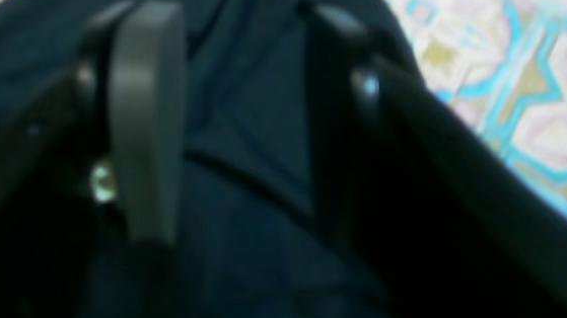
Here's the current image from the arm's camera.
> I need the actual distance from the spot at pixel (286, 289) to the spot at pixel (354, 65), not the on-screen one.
11.7cm
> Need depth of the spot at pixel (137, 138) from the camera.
8.6cm
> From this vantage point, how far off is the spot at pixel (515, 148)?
22.9cm
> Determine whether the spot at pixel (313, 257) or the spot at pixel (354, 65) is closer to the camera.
The spot at pixel (354, 65)
